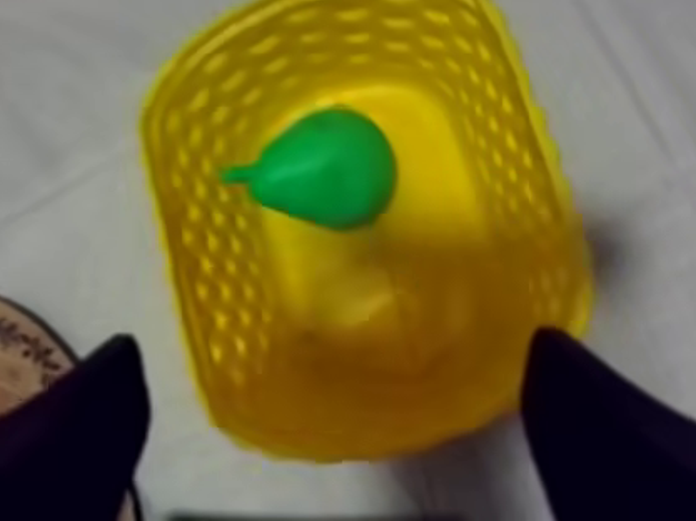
### Which has the shorter real-world length, the yellow basket at (516,144) or the green pear?
green pear

### Keeping the green pear where it is, which way must the yellow basket at (516,144) be moved to reach it, right or left?
left

